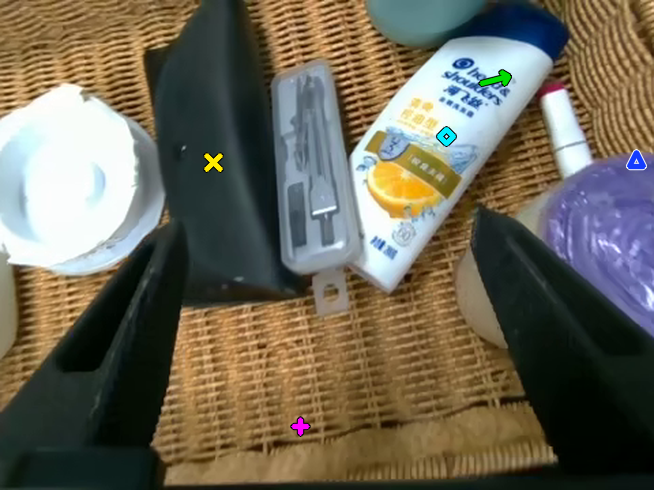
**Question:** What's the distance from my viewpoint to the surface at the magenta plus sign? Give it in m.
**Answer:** I'd say 0.240 meters.

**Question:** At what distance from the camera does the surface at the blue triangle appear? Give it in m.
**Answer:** Around 0.136 meters.

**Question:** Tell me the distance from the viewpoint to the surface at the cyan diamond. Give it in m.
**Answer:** I'd estimate 0.221 meters.

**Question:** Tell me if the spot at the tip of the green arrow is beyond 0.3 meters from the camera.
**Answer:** No

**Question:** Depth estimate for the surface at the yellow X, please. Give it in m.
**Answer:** Around 0.234 meters.

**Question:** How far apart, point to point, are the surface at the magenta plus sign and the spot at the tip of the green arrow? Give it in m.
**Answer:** They're about 0.215 meters apart.

